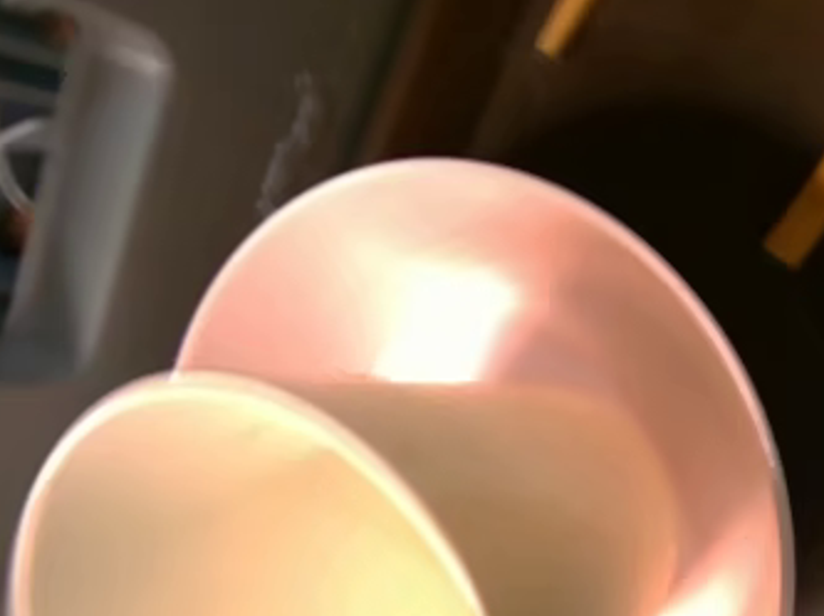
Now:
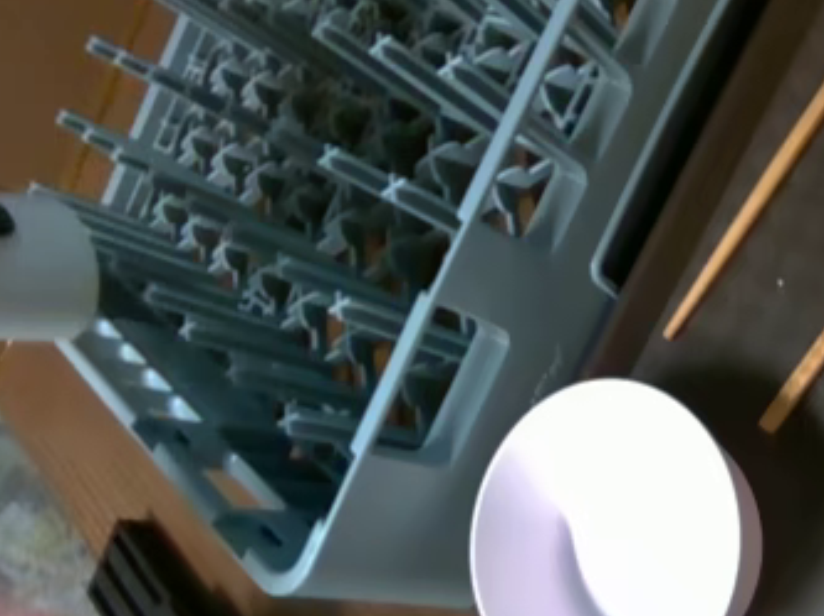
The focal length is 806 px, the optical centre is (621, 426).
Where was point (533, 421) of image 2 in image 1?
[252, 270]
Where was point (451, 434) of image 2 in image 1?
[64, 295]
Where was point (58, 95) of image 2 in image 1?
out of view
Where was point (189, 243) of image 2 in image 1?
out of view
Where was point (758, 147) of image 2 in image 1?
out of view
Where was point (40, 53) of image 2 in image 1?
out of view
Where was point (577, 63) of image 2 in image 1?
out of view
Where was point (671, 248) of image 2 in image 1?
out of view
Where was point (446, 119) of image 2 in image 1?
out of view
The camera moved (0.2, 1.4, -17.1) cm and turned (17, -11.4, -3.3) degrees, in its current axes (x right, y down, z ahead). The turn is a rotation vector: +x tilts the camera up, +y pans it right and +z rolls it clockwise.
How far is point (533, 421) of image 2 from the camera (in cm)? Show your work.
Match in image 1: (252, 270)
Lens distortion: small
Corrected for the turn = (252, 270) rotated by (-17, 11.4, 3.3) degrees = (439, 499)
Shift in x = 439 - 533 = -94 px
Pixels from centre = 439 - 621 = -182 px
Depth = (focal length * move right - pixels from centre * move ahead) / shift = (806 * 0.2 - (-182) * (-17.1)) / (-94) = (161.2 - 3112.2) / (-94) = -2951 / (-94) = 31.4 cm
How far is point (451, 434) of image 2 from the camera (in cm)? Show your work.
Match in image 1: (64, 295)
Lens distortion: small
Corrected for the turn = (64, 295) rotated by (-17, 11.4, 3.3) degrees = (279, 514)
Shift in x = 279 - 451 = -172 px
Pixels from centre = 279 - 621 = -342 px
Depth = (focal length * move right - pixels from centre * move ahead) / shift = (806 * 0.2 - (-342) * (-17.1)) / (-172) = (161.2 - 5848.2) / (-172) = -5687 / (-172) = 33.1 cm
